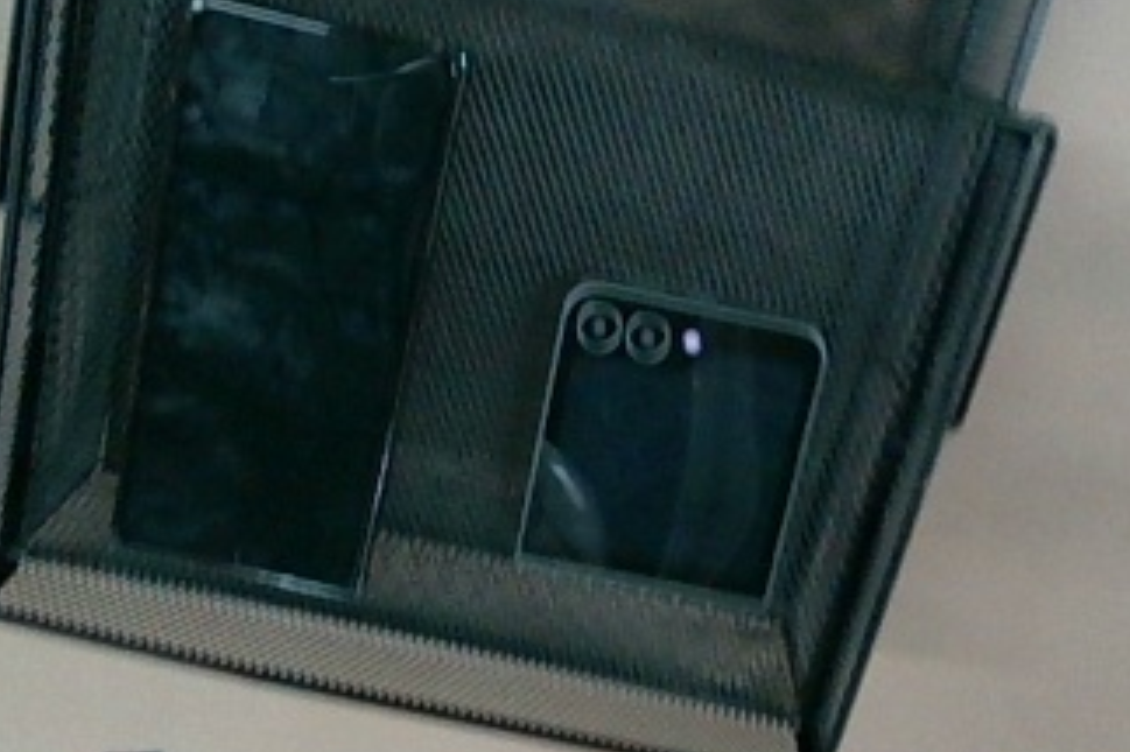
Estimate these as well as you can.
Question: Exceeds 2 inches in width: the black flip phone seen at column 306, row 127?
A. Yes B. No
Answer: A. Yes

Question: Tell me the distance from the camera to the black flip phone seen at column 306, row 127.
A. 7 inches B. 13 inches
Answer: B. 13 inches

